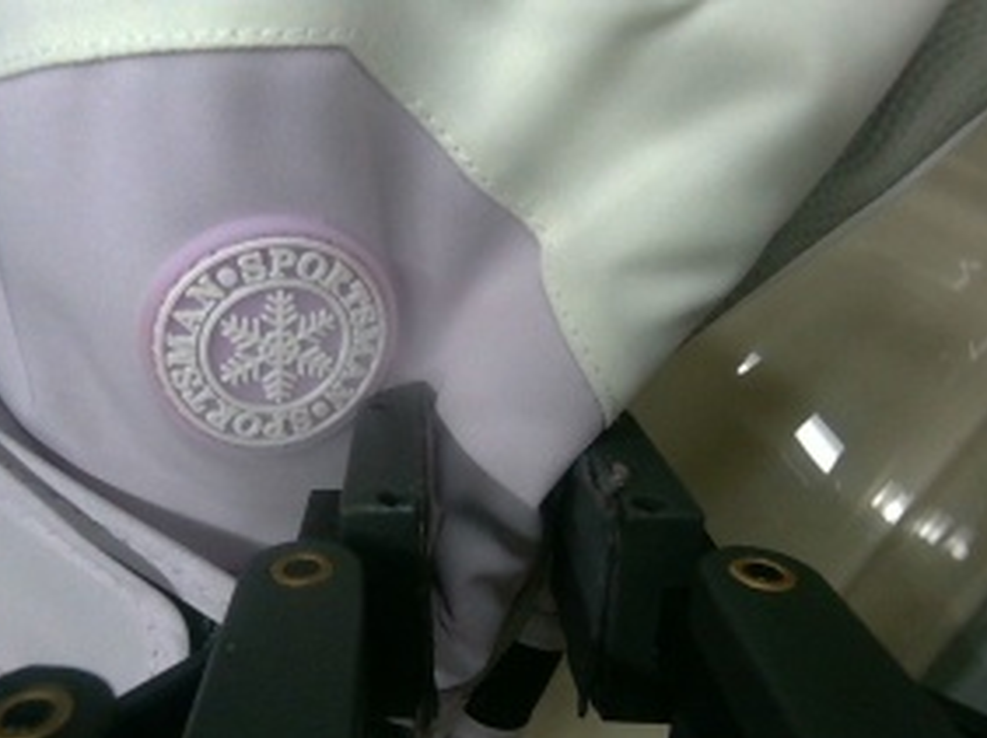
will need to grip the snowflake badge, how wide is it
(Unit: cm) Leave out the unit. 2.4
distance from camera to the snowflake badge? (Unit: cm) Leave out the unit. 7.9
